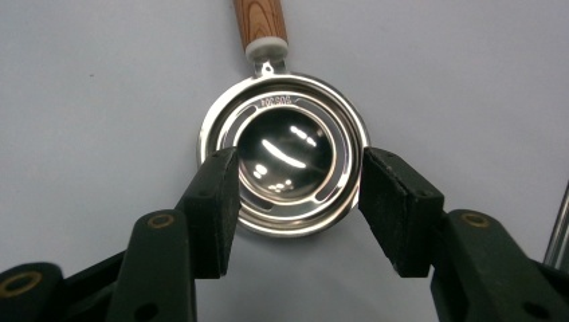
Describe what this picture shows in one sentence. Two black gripper jaws are positioned on either side of a round, shiny metal kitchen utensil with a wood-grained handle, lying on a plain light grey surface.
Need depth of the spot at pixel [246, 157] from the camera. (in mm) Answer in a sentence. The spot at pixel [246, 157] sits about 115 mm away.
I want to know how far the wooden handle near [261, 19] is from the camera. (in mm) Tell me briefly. Estimated at 130 mm.
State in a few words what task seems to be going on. Grasping a round metal kitchen utensil
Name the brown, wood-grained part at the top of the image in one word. Handle
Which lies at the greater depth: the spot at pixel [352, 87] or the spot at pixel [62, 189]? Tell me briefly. Looks like the spot at pixel [352, 87].
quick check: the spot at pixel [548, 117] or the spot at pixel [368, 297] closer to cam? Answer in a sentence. The spot at pixel [368, 297] is nearer.
